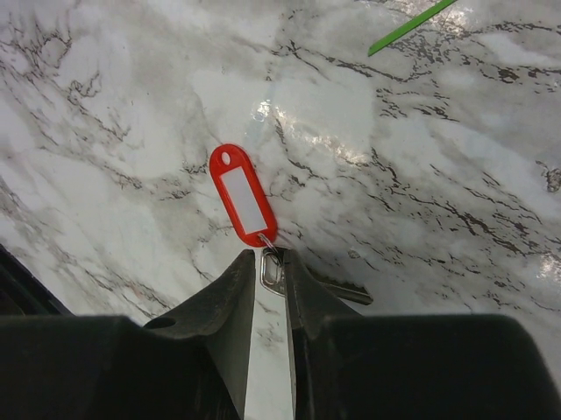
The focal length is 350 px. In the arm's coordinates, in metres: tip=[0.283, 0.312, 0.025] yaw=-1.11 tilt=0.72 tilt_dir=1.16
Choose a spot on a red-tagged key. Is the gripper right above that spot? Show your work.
Red-tagged key: at (232, 172)
Going straight down, the gripper lands at: (278, 250)
Gap right in the image ≈ -0.022 m
Gap up in the image ≈ 0.033 m
Image right, in the arm's axes = (cos(yaw), sin(yaw)) = (cos(-1.11), sin(-1.11)) = (0.445, -0.896)
Image up, in the arm's axes = (-sin(yaw), cos(yaw)) = (0.896, 0.445)
Move = gap right × image right + gap up × image up = -0.022 × (0.445, -0.896) + 0.033 × (0.896, 0.445) = (0.020, 0.034) m
New position = tip + move = (0.283, 0.312) + (0.020, 0.034) = (0.303, 0.346) m
Distance to move = √(0.020² + 0.034²) = 0.039 m
Lined up (within 0.02 m)? 0.039 ≥ 0.02, so no
